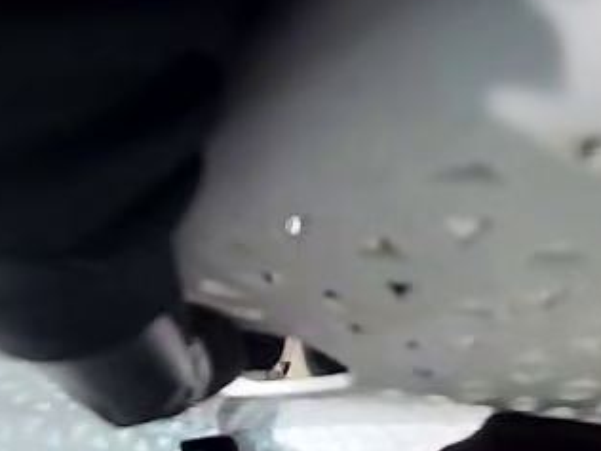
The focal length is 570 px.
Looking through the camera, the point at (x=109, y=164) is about 0.061 m away.
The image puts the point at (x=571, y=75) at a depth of 0.056 m.
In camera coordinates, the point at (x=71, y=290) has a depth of 0.073 m.
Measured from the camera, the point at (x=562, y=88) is 0.057 m away.
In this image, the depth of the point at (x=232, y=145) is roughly 0.073 m.
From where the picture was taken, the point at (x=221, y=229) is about 0.087 m away.
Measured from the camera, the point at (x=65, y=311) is 0.076 m away.
